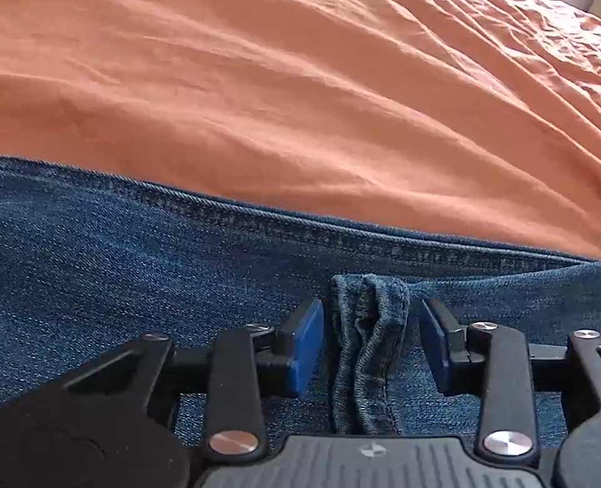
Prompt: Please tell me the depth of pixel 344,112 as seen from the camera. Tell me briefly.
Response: 27 centimeters, roughly.

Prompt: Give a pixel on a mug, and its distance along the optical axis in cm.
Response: I don't see a mug.

